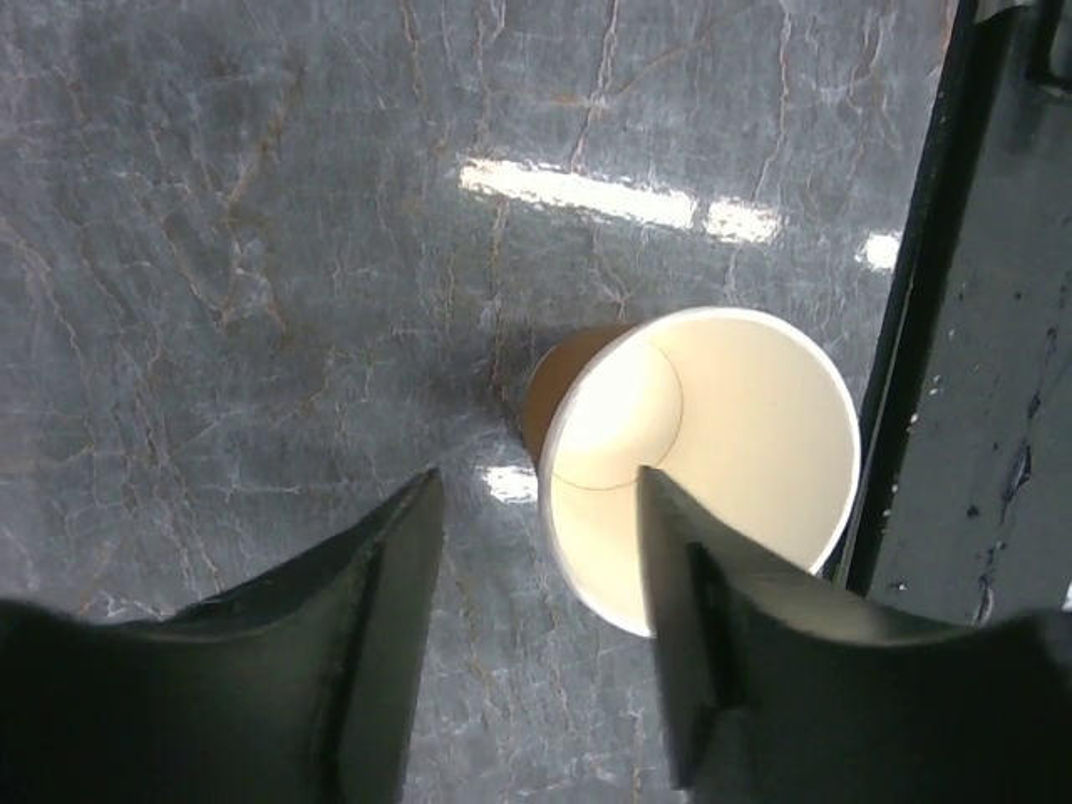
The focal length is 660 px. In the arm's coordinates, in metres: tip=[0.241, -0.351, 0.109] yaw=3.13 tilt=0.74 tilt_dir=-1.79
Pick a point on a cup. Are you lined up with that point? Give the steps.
Cup: pixel (721, 397)
Spot straight below the gripper: (534, 479)
Offset right in the picture ≈ 0.071 m
Offset up in the picture ≈ 0.010 m
Picture right, in the arm's axes = (cos(yaw), sin(yaw)) = (cos(3.13), sin(3.13)) = (-1.000, 0.012)
Picture up, in the arm's axes = (-sin(yaw), cos(yaw)) = (-0.012, -1.000)
Move = offset right × picture right + offset up × picture up = 0.071 × (-1.000, 0.012) + 0.010 × (-0.012, -1.000) = (-0.071, -0.009) m
Target = tip + move = (0.241, -0.351) + (-0.071, -0.009) = (0.170, -0.360) m
Length of the move = √((-0.071)² + (-0.009)²) = 0.072 m
Lined up (within 0.02 m)? 0.072 ≥ 0.02, so no
